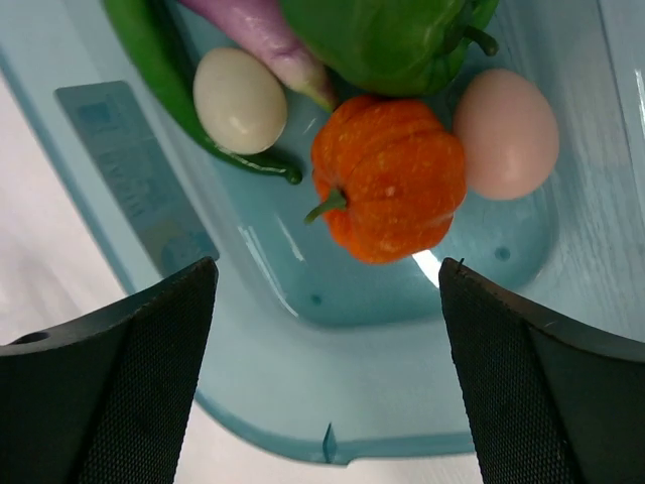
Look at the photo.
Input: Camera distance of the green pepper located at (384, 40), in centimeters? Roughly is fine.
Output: Approx. 16 centimeters
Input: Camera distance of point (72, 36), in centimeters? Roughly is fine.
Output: Approx. 31 centimeters
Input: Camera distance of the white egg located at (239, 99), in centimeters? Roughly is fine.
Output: Approx. 21 centimeters
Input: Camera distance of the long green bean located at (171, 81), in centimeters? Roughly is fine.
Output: Approx. 24 centimeters
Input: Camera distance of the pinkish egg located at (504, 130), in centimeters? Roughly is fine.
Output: Approx. 18 centimeters
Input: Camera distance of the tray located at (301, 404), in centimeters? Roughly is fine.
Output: Approx. 33 centimeters
